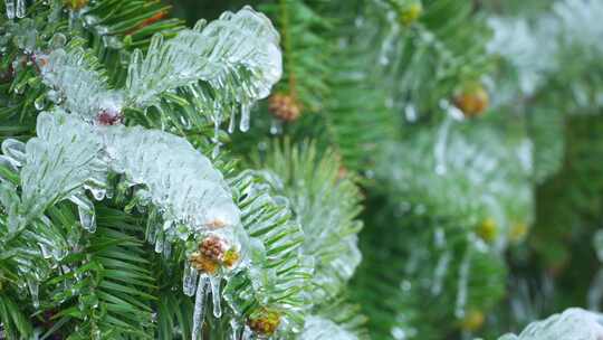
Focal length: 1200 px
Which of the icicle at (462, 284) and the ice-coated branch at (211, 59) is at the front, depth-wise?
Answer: the ice-coated branch
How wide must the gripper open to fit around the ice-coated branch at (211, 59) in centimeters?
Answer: approximately 2.6 cm
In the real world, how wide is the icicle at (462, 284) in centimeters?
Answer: approximately 0.5 cm
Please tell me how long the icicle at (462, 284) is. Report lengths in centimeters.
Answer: approximately 3.9 cm
